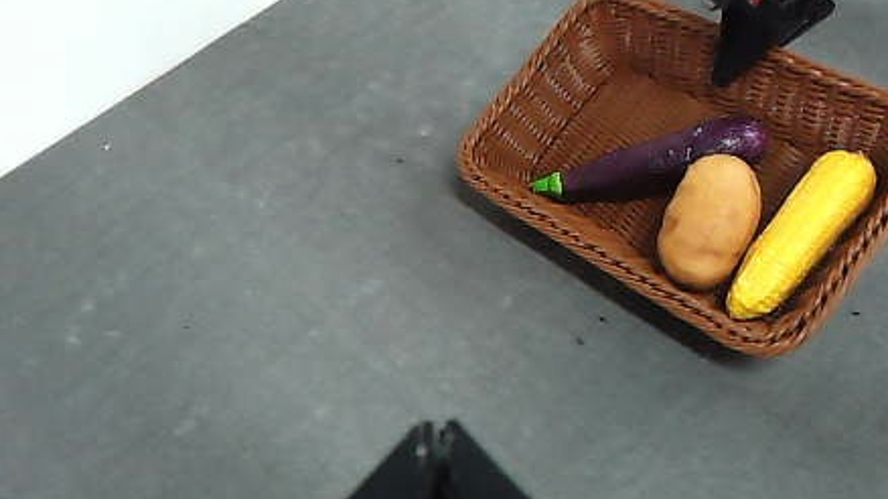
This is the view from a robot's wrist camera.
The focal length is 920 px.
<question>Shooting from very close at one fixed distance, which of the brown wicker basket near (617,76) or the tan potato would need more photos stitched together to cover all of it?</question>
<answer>the brown wicker basket</answer>
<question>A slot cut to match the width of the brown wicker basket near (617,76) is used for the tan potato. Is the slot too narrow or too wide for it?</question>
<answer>too wide</answer>
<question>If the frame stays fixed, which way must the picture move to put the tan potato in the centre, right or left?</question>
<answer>left</answer>
